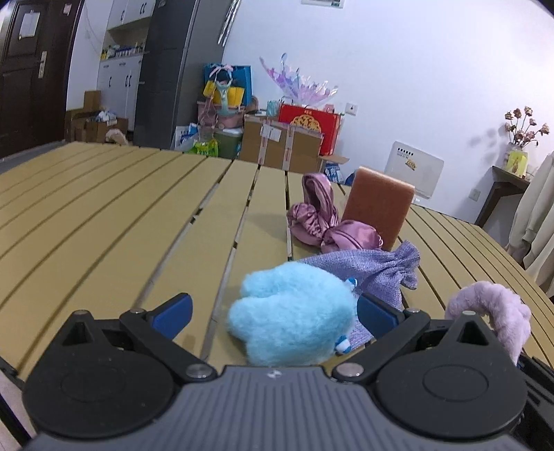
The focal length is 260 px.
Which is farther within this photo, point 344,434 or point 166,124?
point 166,124

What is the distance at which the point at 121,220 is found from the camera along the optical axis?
0.26 m

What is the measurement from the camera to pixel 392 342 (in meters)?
0.07

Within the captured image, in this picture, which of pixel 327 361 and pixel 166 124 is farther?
pixel 166 124

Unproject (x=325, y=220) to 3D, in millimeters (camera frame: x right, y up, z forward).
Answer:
(56, 13, 288)

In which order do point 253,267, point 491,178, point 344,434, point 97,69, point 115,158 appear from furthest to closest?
point 97,69 > point 491,178 > point 115,158 > point 253,267 > point 344,434

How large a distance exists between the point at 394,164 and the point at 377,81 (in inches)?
26.62

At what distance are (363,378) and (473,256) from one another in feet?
1.62

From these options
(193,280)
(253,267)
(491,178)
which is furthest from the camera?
(491,178)

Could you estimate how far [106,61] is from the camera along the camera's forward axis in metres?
2.13

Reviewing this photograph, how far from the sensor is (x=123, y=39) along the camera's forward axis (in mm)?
2070

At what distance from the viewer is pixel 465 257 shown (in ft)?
1.24

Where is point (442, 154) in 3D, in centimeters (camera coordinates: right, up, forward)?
(129.7, 59.8, 164.2)

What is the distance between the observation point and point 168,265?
0.721 feet

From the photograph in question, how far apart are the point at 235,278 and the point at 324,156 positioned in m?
1.49

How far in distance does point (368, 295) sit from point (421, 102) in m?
2.06

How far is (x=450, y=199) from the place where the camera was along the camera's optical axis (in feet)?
5.68

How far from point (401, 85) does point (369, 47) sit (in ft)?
1.30

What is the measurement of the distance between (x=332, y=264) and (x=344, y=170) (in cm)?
190.5

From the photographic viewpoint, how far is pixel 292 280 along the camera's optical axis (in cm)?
17.3

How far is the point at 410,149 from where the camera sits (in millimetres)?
1724

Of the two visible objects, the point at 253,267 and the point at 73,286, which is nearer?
the point at 73,286

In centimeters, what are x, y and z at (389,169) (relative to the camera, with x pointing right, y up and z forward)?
(88.9, 48.9, 184.8)
